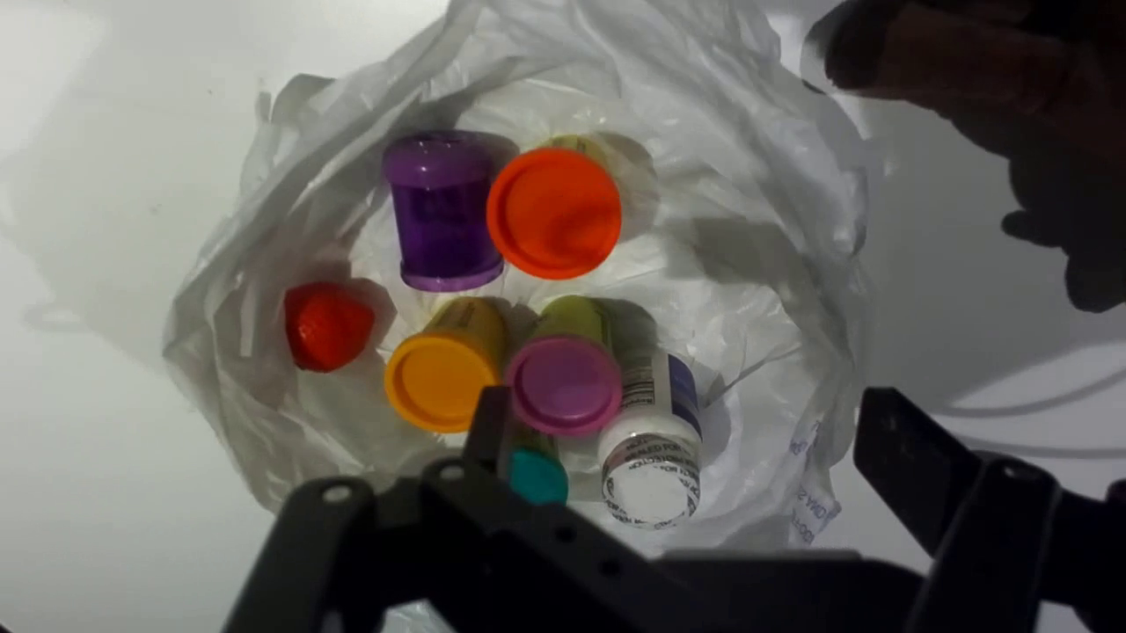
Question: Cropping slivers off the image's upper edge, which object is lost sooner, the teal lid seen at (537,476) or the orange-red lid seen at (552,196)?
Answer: the orange-red lid

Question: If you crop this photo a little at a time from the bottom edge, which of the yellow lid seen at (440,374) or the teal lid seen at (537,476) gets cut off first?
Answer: the teal lid

